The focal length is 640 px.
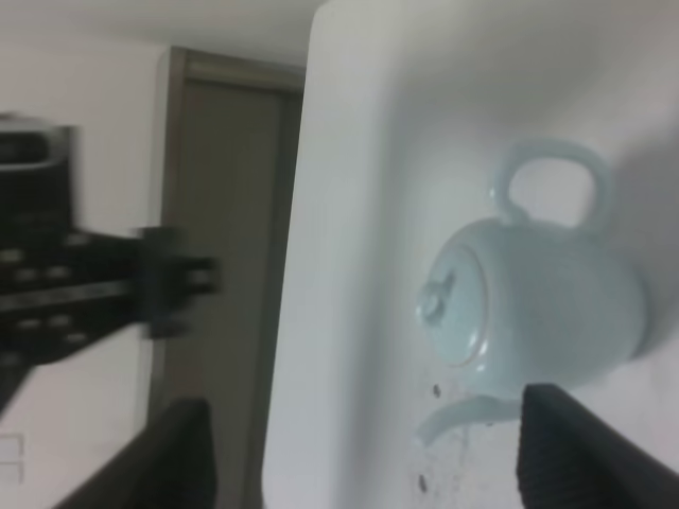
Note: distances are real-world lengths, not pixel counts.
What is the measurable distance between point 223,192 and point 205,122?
0.113m

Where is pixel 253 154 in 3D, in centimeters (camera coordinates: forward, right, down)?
(102.2, -14.1, -16.0)

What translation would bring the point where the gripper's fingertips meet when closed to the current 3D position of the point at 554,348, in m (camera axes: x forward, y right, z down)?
(0.106, 0.071, 0.002)

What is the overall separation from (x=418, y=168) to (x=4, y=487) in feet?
2.723

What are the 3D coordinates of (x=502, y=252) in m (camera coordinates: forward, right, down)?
(0.226, 0.056, -0.001)

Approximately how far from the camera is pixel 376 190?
0.517 meters

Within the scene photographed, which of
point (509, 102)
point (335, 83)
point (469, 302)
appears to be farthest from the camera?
point (335, 83)

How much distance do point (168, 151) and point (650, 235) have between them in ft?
2.540

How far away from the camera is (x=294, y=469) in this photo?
661 mm

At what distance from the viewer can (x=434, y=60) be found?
0.441 meters

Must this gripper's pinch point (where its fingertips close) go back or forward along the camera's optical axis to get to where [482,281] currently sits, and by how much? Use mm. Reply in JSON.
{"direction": "forward", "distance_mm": 107}

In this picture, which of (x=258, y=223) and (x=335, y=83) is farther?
(x=258, y=223)

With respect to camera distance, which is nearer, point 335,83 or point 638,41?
point 638,41

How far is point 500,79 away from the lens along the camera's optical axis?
0.369 m

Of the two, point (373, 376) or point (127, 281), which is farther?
point (373, 376)

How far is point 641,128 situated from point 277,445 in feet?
1.823

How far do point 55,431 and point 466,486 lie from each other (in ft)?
2.502

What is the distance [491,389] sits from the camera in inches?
9.27

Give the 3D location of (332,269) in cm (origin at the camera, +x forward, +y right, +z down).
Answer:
(59.6, -0.9, 1.3)

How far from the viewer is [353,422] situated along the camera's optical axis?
52.8 centimetres

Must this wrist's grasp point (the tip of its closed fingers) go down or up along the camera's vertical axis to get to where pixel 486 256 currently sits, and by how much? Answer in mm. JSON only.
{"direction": "up", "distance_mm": 30}

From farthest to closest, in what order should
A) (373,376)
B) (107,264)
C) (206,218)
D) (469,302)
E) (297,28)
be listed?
(206,218) → (297,28) → (373,376) → (107,264) → (469,302)

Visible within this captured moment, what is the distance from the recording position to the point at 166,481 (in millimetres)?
92

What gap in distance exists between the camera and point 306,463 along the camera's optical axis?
2.061 feet

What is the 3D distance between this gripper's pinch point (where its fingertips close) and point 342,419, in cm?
44.4

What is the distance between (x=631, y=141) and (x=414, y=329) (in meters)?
0.207

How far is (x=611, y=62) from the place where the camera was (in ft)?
0.952
